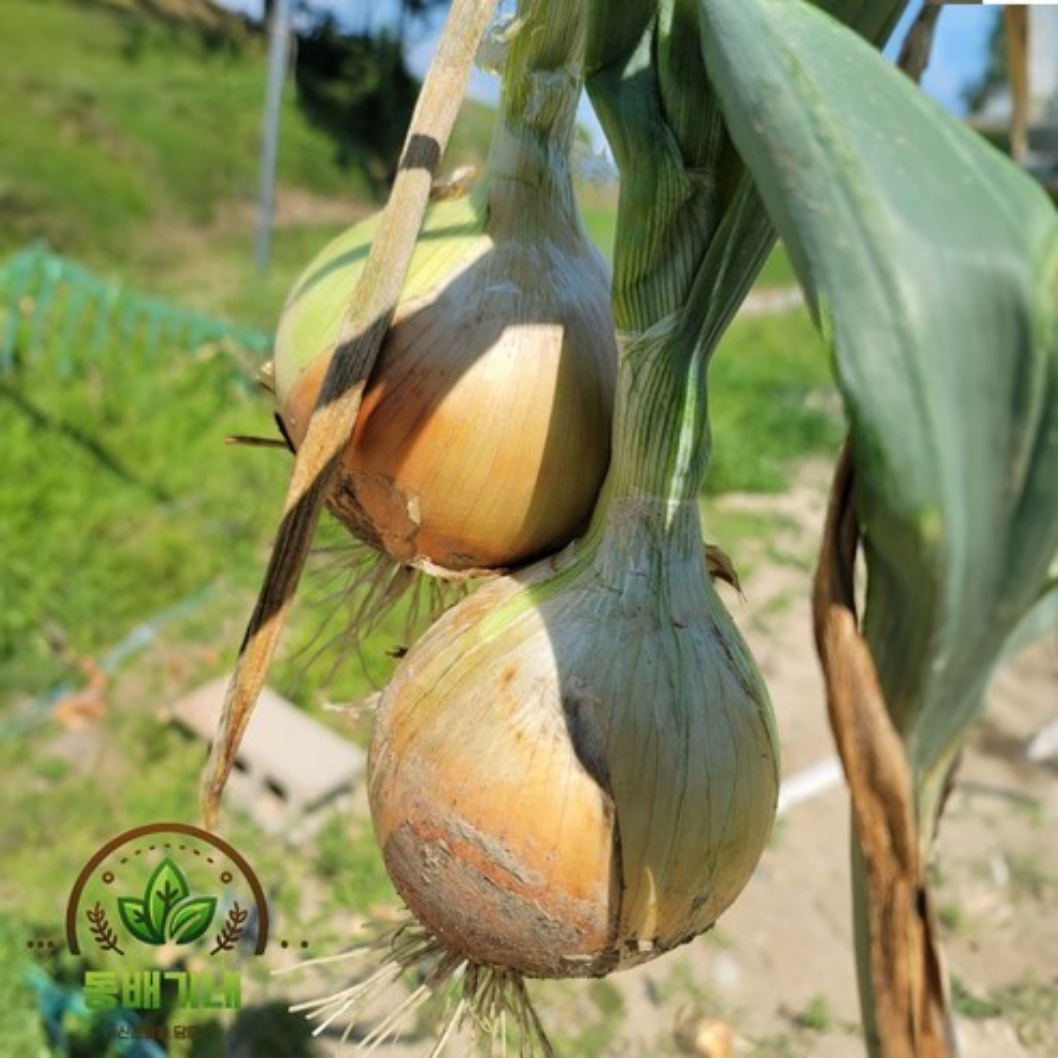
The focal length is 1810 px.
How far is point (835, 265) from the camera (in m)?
0.328
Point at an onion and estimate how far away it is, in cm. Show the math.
Position in the image: (577, 751)
Endpoints: (504, 966), (659, 368)
Size in the image = sqrt((659 - 504)^2 + (966 - 368)^2) = 618 px
Actual size: about 14.0 cm
Distance from the camera = focal length * actual size / size in the image = 1810 * 14.0 / 618 = 41.0 cm
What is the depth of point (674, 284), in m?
0.398
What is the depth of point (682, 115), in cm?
38.4
